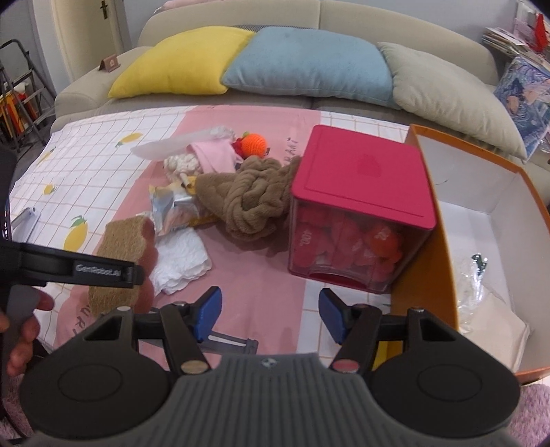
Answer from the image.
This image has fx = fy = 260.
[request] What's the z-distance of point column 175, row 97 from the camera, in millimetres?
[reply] 597 mm
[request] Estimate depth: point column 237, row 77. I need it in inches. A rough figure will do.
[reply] 21 in
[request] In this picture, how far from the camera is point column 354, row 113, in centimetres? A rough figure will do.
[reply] 55 cm
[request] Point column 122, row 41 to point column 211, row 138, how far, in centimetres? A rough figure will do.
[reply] 300 cm
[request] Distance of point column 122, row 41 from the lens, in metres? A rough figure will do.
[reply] 1.91 m
